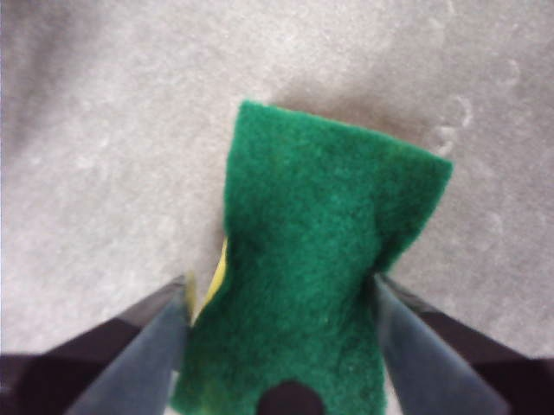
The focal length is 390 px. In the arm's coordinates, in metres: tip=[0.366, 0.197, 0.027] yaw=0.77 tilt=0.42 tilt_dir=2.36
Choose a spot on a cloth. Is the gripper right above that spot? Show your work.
Cloth: at (320, 260)
Going straight down, the gripper lands at: (283, 281)
Offset right in the picture: about 0.010 m
Offset up in the picture: about 0.009 m
Picture right, in the arm's axes = (cos(yaw), sin(yaw)) = (cos(0.77), sin(0.77)) = (0.718, 0.696)
Picture up, in the arm's axes = (-sin(yaw), cos(yaw)) = (-0.696, 0.718)
Move = offset right * picture right + offset up * picture up = 0.010 * (0.718, 0.696) + 0.009 * (-0.696, 0.718) = (0.001, 0.013) m
New position = tip + move = (0.366, 0.197) + (0.001, 0.013) = (0.367, 0.210) m
Distance to move = sqrt(0.001^2 + 0.013^2) = 0.013 m
Lined up (within 0.02 m)? 0.013 < 0.02, so yes
